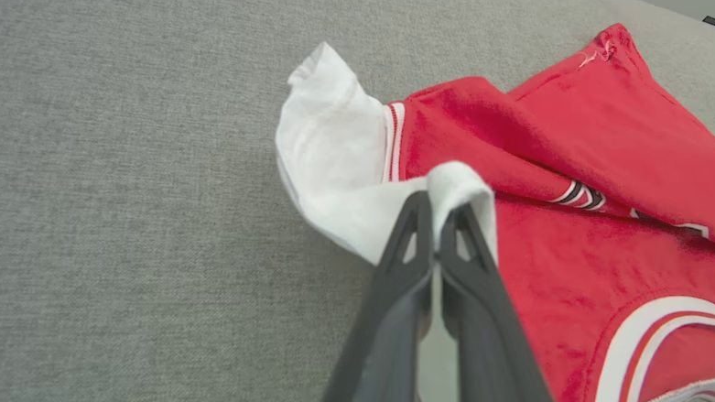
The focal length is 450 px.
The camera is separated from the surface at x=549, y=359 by 0.187m.
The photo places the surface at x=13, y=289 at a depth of 0.159m.
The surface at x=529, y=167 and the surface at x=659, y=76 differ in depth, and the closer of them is the surface at x=529, y=167.
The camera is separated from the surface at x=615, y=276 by 0.219m.
